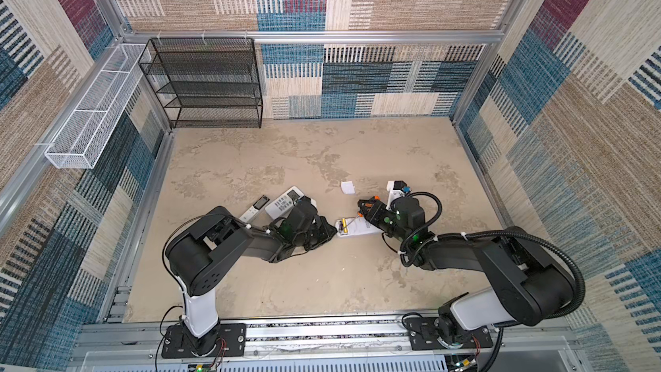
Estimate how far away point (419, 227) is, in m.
0.712
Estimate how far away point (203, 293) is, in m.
0.499
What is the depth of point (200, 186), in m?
1.041
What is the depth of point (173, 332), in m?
0.750
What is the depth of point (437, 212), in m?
0.761
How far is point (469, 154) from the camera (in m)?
1.196
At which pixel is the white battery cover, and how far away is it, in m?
(347, 186), 1.041 m
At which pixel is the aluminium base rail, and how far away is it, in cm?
(357, 348), 73.8 cm
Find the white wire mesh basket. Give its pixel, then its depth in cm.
(89, 122), 75.5 cm
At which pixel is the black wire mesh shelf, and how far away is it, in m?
(204, 82), 1.125 m
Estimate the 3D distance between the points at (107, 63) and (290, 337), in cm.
88.7
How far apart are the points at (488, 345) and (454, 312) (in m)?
0.203
